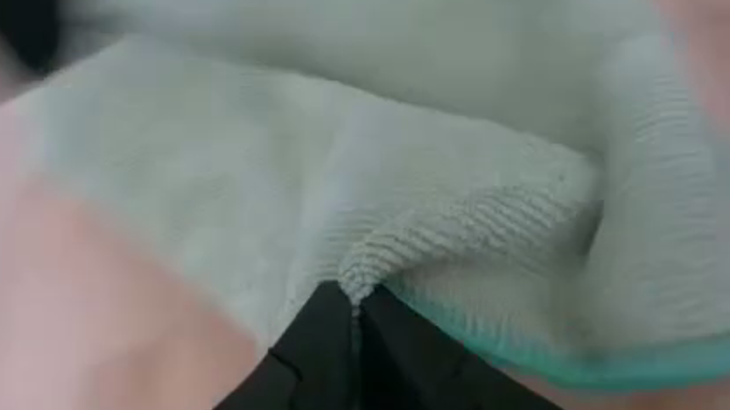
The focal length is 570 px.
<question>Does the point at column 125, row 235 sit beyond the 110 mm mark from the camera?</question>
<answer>yes</answer>
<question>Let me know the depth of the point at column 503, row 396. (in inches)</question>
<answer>2.6 in</answer>
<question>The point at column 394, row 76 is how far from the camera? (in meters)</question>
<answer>0.185 m</answer>
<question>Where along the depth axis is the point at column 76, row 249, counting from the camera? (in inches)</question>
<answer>9.2 in</answer>
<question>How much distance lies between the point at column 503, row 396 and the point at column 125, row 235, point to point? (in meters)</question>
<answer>0.195 m</answer>
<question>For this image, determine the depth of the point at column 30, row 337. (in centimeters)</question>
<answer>22.7 cm</answer>
